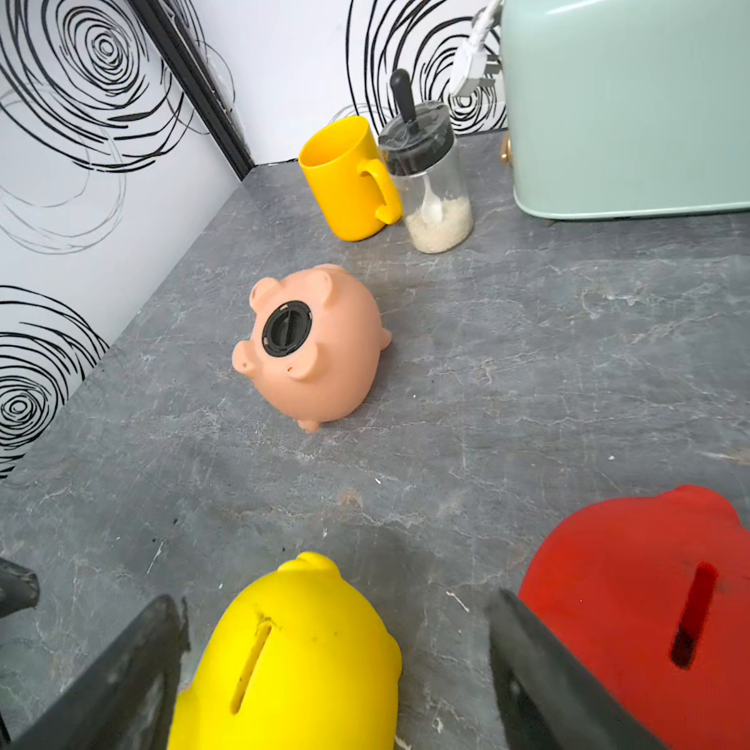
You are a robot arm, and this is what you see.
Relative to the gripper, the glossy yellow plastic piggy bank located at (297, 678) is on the left.
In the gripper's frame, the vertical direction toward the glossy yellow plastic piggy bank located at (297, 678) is down.
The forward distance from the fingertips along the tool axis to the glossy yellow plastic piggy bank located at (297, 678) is 4.1 cm.
